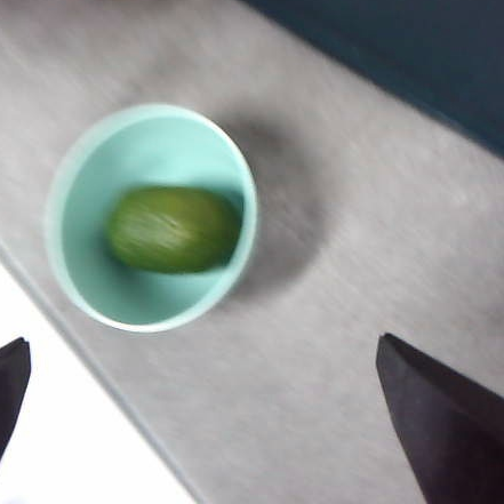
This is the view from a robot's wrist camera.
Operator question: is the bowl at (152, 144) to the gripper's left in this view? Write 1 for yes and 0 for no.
1
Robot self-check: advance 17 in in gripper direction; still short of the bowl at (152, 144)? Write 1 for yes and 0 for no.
0
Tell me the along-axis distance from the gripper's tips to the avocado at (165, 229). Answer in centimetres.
14.4 cm
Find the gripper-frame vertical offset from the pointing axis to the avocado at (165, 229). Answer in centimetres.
down by 2.5 cm
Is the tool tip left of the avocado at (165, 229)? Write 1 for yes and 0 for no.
0
